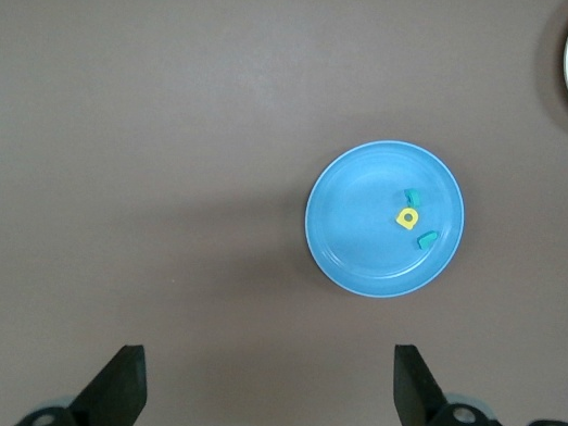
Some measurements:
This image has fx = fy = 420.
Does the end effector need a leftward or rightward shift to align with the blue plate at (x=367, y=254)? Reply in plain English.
The side of the gripper that the blue plate at (x=367, y=254) is on is the right.
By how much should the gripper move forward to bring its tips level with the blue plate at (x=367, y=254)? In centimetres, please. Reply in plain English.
Moving straight along its axis, the tool tip reaches the level of the blue plate at (x=367, y=254) after 37.3 cm.
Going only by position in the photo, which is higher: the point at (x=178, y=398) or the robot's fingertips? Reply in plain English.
The robot's fingertips are higher in the photo.
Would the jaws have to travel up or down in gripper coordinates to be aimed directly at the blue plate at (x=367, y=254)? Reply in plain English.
In the gripper's own frame, pointing straight at the blue plate at (x=367, y=254) requires the gripper to move down.
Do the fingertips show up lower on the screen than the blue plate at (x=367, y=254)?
Yes.
